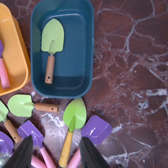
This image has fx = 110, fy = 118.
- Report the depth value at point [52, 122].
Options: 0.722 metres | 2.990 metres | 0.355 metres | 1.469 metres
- 0.355 metres
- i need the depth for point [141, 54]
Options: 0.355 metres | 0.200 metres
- 0.355 metres
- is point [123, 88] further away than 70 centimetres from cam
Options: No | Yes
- No
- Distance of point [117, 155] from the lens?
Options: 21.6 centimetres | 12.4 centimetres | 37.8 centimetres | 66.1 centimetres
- 37.8 centimetres
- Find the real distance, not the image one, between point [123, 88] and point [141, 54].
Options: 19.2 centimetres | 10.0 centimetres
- 10.0 centimetres
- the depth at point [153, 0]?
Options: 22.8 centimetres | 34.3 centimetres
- 34.3 centimetres
